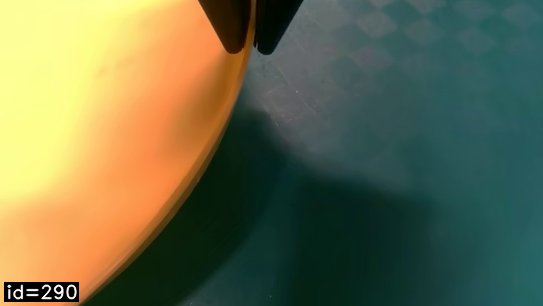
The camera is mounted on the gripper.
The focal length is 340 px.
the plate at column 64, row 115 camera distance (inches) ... 4.4
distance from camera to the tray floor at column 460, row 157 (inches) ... 4.2
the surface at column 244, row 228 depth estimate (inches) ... 3.7
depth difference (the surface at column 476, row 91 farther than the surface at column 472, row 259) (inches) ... 1.0
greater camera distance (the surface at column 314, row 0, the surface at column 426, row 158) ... surface at column 314, row 0
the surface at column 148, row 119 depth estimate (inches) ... 4.3
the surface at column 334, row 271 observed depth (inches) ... 3.6
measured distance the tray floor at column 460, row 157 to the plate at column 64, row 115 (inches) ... 5.1
